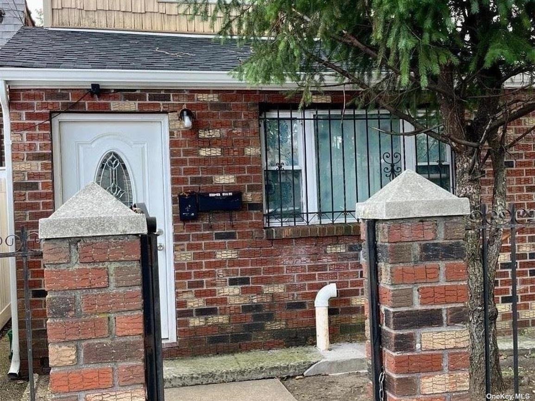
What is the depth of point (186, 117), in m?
5.54
